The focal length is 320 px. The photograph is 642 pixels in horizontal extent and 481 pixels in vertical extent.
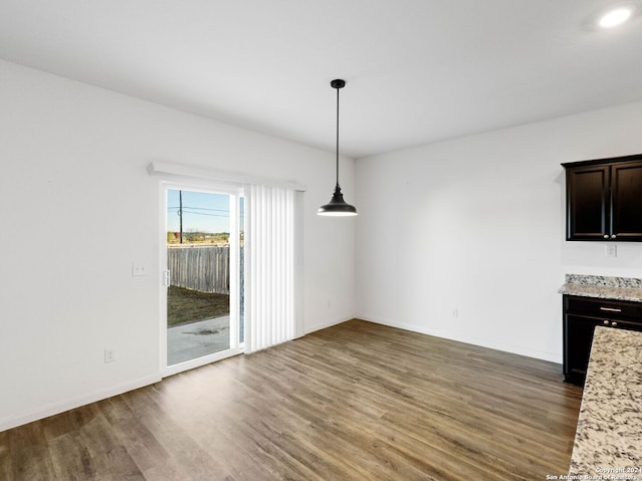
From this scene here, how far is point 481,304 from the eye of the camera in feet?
14.5

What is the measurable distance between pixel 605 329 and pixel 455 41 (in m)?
2.09

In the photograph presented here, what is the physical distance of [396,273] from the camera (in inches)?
211

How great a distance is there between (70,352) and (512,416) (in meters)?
3.87

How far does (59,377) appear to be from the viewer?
280 cm

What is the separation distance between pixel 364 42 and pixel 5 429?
13.4 ft

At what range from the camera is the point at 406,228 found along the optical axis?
17.1ft

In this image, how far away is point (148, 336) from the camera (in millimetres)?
3341

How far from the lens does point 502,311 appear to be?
425 centimetres

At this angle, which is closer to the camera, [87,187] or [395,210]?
[87,187]

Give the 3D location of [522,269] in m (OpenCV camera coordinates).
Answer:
(2.58, 0.37, 4.09)

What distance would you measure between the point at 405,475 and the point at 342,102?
328 cm

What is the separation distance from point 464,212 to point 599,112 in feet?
5.85

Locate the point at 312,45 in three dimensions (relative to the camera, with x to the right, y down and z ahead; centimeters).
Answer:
(-6, -145, 238)

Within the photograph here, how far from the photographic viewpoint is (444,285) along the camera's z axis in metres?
4.79

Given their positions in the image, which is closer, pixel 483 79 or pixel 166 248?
pixel 483 79

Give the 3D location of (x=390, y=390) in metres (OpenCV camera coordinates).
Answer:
(0.68, 1.48, 3.16)

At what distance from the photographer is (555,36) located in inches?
89.1

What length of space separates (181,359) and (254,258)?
4.80 ft

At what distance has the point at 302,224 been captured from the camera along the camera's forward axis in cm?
495

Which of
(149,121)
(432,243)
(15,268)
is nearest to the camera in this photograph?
(15,268)

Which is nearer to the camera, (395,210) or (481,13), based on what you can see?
(481,13)

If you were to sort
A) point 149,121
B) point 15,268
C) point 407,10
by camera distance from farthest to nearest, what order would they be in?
1. point 149,121
2. point 15,268
3. point 407,10
